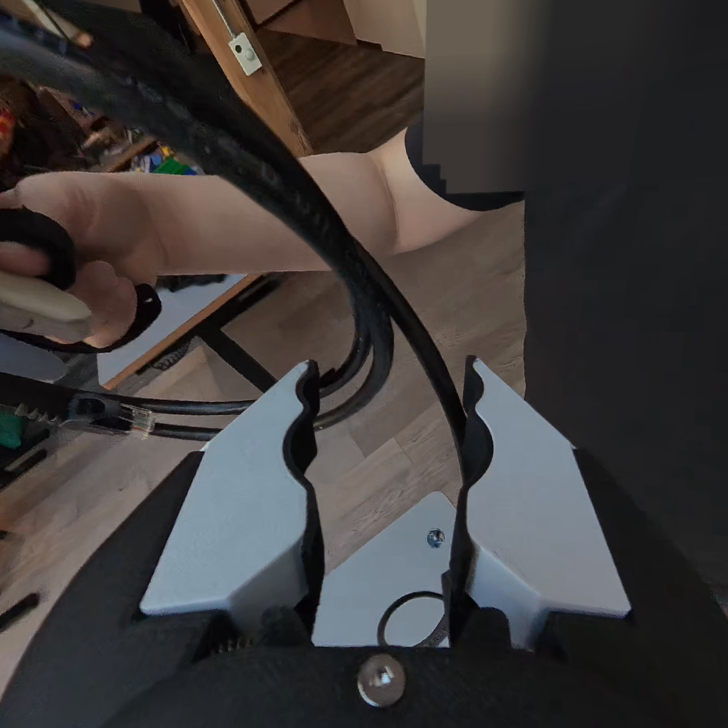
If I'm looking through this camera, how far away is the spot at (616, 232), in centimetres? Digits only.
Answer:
24.4
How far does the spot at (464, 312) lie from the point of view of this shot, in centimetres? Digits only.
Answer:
199.5
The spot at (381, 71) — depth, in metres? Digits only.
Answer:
4.313
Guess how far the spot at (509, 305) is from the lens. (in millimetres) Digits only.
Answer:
1901
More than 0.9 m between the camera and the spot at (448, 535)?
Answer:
no
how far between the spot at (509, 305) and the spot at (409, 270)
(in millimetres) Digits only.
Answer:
667
